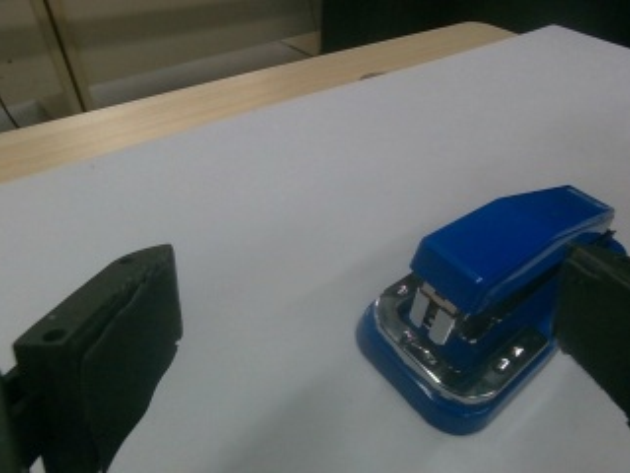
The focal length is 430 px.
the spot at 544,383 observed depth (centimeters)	15.7
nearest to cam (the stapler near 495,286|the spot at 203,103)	stapler near 495,286
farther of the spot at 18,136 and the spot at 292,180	spot at 18,136
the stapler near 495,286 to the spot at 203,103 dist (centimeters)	29.8
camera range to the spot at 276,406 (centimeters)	14.6
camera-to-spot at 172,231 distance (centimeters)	20.7
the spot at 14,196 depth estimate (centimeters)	21.9
